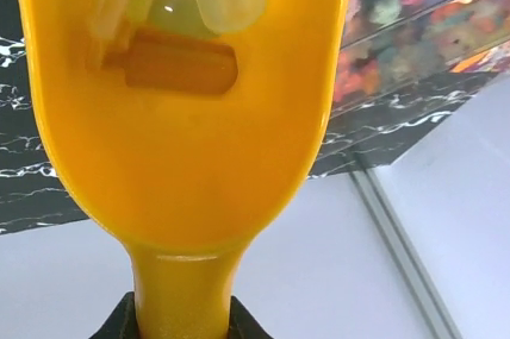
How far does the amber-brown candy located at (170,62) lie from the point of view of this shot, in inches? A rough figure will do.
Looks like 4in.
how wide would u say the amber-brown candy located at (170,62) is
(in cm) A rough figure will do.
Around 1cm across.
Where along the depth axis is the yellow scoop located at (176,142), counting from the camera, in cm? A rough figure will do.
About 10cm.
